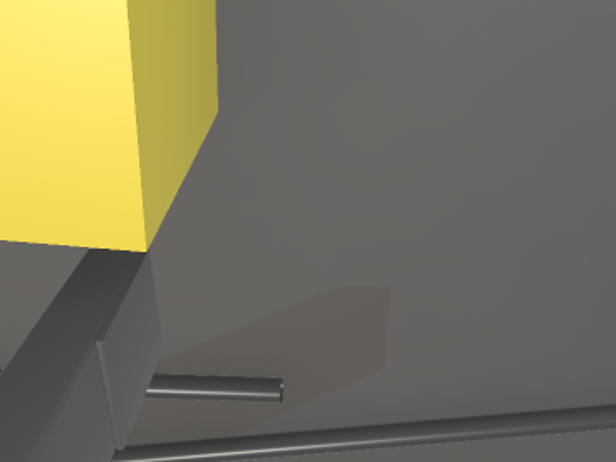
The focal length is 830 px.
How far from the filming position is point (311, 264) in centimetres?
16.6

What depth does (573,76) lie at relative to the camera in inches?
5.50

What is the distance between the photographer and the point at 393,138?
15.0 cm

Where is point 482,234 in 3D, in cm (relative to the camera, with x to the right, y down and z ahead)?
(3.4, 0.1, 15.8)

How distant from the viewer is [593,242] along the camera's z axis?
157 millimetres

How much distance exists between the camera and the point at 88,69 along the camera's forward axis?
99 mm

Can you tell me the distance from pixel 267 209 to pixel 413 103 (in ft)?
0.12

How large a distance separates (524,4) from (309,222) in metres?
0.06

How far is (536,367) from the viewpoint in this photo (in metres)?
0.17

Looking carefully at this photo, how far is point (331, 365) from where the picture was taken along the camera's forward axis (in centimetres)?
18.0

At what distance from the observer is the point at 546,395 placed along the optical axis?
17.8 cm

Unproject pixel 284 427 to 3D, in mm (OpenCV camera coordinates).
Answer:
(-5, 45, 191)
